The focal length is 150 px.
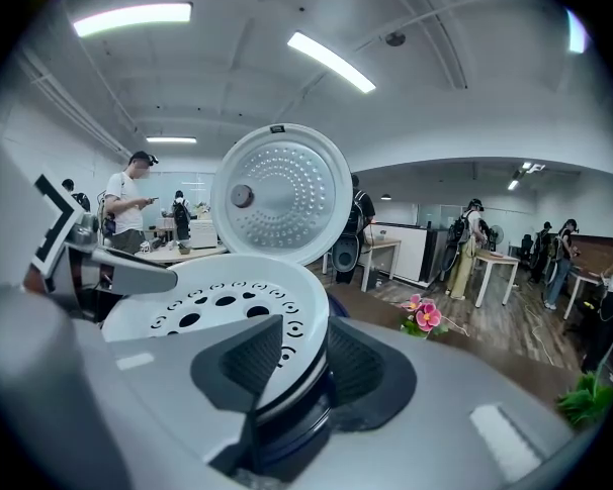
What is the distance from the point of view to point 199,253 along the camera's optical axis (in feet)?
3.759

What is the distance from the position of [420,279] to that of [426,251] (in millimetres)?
487

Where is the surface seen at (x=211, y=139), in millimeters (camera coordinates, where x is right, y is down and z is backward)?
(-2939, -3251, -3720)

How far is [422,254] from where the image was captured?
82.75 inches

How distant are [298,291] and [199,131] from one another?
5.626 meters

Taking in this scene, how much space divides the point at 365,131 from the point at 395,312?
3597 mm

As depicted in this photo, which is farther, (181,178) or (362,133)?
(181,178)

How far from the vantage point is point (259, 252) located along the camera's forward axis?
27.2 cm

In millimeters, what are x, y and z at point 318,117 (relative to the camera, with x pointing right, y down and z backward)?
(291, -3192, -3152)

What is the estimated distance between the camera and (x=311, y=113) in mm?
3021

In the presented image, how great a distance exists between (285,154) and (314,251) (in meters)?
0.179

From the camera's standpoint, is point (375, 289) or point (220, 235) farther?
point (375, 289)

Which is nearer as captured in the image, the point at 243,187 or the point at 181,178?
the point at 243,187

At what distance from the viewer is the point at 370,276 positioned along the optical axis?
2.146m

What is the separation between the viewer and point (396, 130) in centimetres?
218.4

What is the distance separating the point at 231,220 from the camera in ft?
0.910

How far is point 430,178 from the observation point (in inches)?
173.13
